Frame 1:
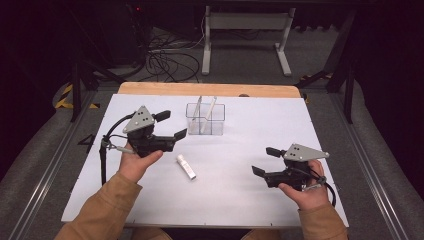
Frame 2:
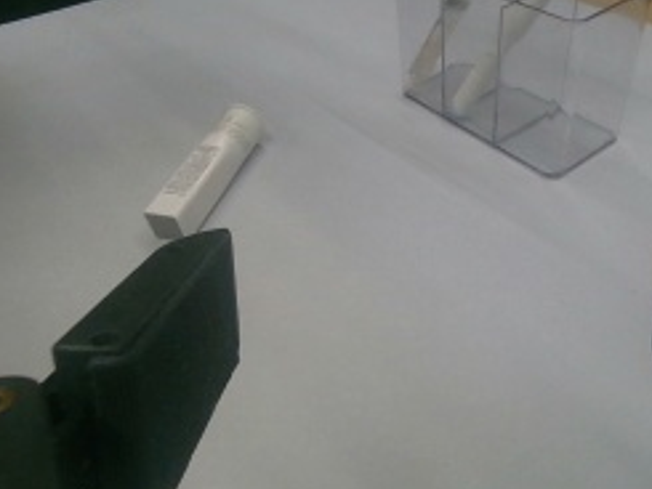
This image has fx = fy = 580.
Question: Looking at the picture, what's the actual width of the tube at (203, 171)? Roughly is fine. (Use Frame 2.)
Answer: 24 millimetres

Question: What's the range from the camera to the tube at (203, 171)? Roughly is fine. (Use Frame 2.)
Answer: 291 millimetres

